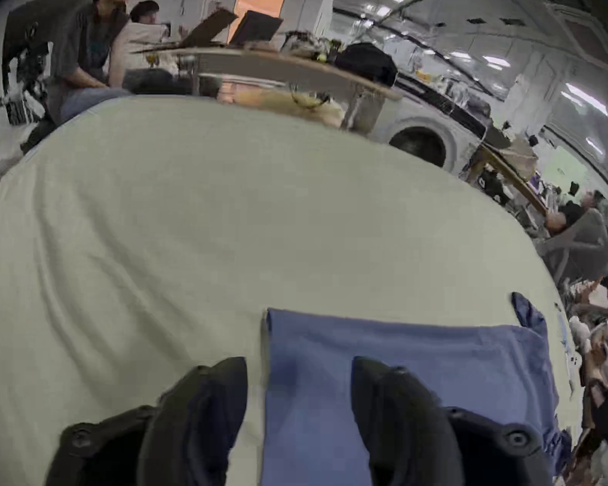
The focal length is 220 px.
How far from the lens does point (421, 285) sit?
10.33 inches

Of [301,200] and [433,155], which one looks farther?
[433,155]

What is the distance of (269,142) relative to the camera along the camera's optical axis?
0.416 m

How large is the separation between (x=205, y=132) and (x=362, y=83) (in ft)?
1.896

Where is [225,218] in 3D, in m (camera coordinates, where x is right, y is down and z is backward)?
(-0.090, -0.030, -0.243)

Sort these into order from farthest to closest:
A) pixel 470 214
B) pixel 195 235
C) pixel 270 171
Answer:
1. pixel 470 214
2. pixel 270 171
3. pixel 195 235

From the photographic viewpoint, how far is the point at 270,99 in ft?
3.710

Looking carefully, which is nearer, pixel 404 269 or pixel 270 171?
pixel 404 269

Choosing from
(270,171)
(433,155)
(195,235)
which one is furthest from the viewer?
(433,155)

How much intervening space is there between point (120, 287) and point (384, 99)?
1100 mm

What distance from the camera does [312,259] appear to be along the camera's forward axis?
23.9cm

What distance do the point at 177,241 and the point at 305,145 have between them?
1.144ft

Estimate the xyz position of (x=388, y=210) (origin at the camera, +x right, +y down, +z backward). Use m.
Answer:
(0.146, -0.058, -0.360)

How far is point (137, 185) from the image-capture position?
240mm

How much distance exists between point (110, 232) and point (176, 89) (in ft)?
3.569

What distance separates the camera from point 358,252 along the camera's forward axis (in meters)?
0.268

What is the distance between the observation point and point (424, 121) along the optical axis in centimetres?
85.2

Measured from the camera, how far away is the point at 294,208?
0.289 meters

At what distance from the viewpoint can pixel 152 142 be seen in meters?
0.321

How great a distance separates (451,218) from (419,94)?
72.2 centimetres

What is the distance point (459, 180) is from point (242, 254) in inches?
35.98

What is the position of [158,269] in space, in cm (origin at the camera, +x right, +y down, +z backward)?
(-13.7, 2.2, -17.5)

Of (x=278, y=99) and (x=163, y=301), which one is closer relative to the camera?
(x=163, y=301)
